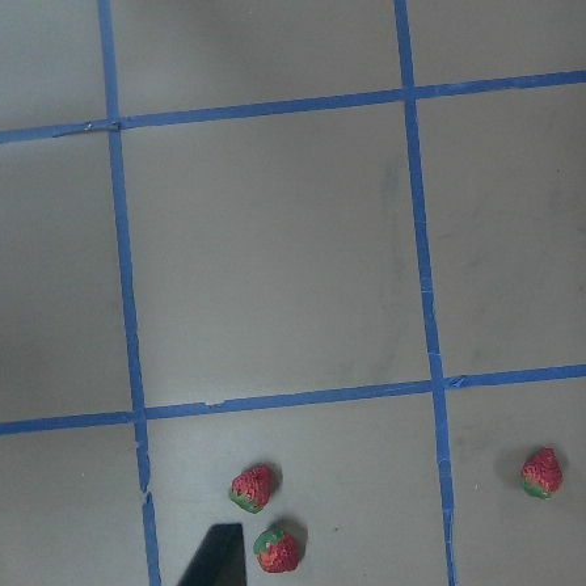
Question: Would the strawberry at [542, 475] make it through a 47 mm-wide passage?
Answer: Yes

Question: How far is the strawberry at [542, 475] from me, looking through this camera?
Answer: I'd say 467 mm.

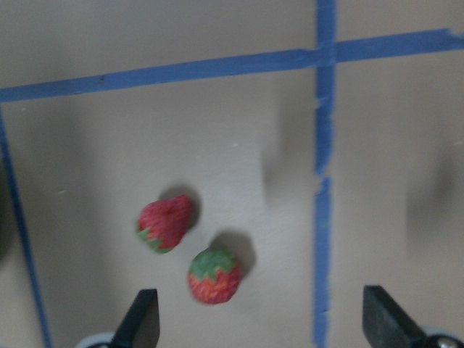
Question: How far is the strawberry at [214, 275] from me, looking through this camera?
Answer: I'd say 201 mm.

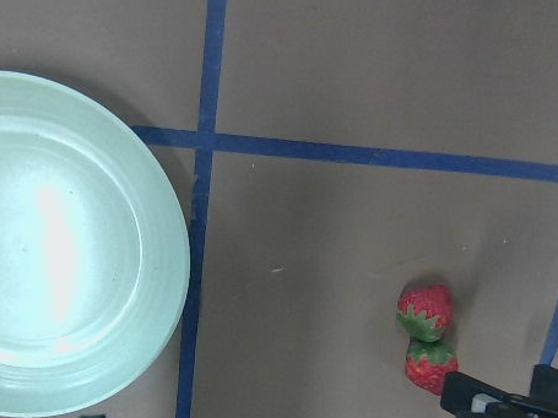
Question: How far is the strawberry at [426, 310] from me, looking through this camera?
Answer: I'd say 338 mm.

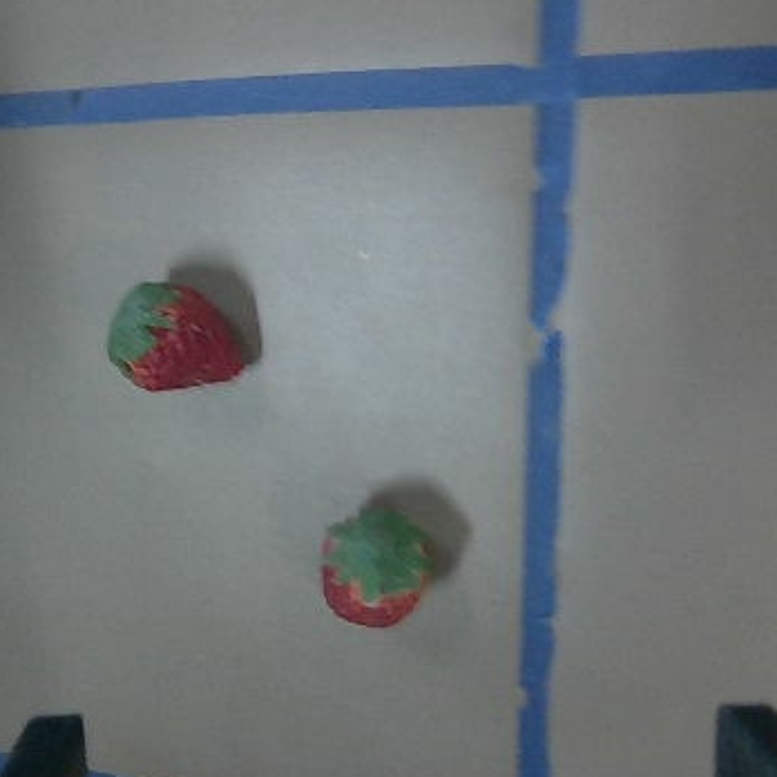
Question: How far is the neighbour strawberry at [373, 552] from me, looking through this camera?
Answer: I'd say 278 mm.

